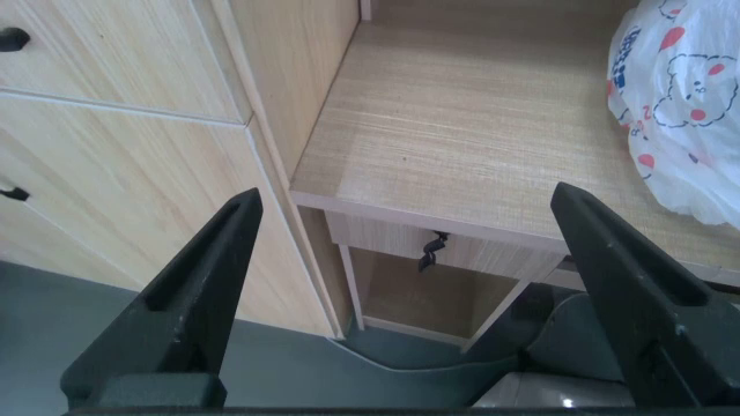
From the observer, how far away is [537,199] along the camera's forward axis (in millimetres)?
406

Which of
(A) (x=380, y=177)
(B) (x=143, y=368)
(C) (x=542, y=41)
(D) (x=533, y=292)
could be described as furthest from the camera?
(D) (x=533, y=292)

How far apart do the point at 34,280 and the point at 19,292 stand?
0.157 feet

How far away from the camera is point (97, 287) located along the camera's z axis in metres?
1.147

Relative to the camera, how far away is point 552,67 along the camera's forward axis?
1.701ft

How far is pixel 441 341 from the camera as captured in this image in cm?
100.6

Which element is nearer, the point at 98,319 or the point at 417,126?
the point at 417,126

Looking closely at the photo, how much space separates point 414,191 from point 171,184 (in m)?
0.274

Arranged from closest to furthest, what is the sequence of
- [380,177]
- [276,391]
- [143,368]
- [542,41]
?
[143,368] → [380,177] → [542,41] → [276,391]

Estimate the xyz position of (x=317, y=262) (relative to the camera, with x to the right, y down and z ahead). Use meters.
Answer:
(-0.080, 0.074, 0.592)

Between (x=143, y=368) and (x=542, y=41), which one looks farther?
(x=542, y=41)

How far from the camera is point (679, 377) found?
7.5 cm

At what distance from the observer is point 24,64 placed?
0.306 meters

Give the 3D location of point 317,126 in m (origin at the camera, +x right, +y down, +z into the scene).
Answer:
(-0.063, -0.109, 0.464)

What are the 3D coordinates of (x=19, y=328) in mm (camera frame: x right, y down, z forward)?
(-1001, 324, 1080)

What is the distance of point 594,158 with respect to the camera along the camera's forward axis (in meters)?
0.433

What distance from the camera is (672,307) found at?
0.259 feet

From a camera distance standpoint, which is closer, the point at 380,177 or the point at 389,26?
the point at 380,177

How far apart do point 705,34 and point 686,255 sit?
0.684 ft

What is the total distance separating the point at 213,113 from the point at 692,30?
0.445 meters

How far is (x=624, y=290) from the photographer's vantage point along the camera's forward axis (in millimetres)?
92

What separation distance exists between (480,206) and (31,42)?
41.0 cm

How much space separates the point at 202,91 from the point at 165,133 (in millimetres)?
84
